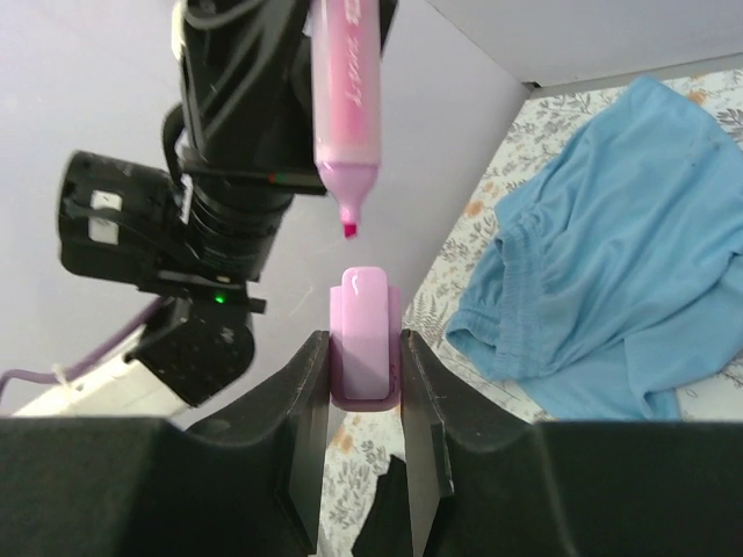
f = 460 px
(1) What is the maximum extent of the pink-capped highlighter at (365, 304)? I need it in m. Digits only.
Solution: 0.045
